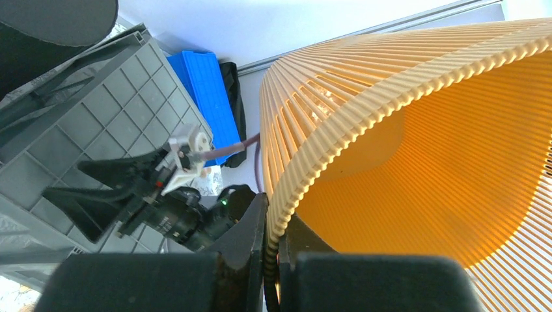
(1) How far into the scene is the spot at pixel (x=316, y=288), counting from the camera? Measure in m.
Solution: 0.033 m from the camera.
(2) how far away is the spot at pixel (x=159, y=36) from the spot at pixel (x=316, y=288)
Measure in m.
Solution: Roughly 0.903 m.
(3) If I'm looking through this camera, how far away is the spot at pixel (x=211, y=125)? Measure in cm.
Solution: About 83.9 cm from the camera.
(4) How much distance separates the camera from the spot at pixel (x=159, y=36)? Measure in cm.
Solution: Roughly 78.7 cm.
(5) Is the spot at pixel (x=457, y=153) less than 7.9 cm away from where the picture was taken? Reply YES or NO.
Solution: NO
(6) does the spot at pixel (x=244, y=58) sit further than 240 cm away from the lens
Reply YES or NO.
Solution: NO
